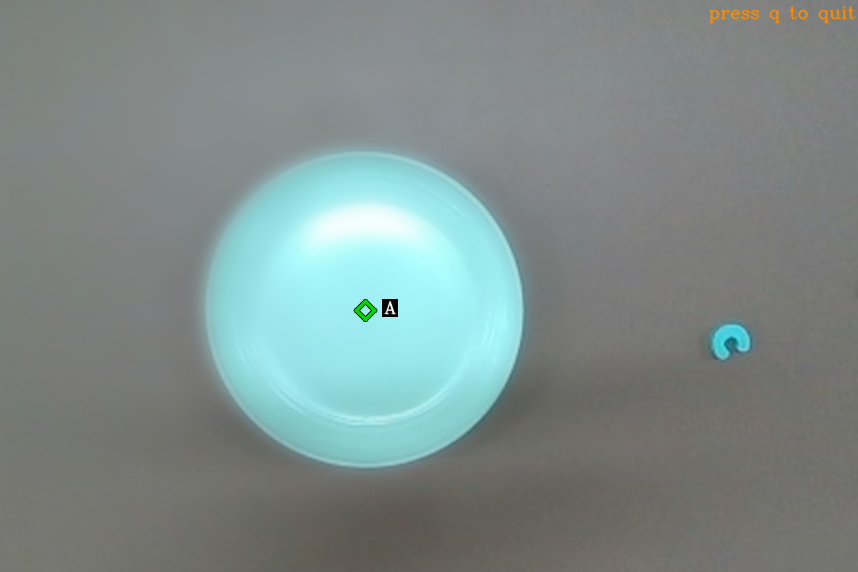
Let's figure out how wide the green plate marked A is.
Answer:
19.8 centimetres
